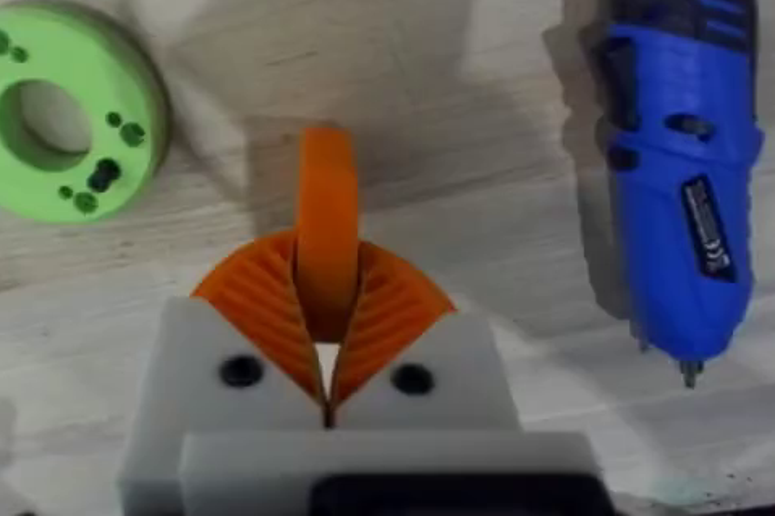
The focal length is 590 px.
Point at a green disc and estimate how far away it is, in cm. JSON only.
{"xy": [31, 41], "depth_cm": 21.7}
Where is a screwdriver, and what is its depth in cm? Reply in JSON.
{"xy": [678, 52], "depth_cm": 20.0}
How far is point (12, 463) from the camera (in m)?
0.348
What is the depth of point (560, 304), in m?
0.291
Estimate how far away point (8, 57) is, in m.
0.220
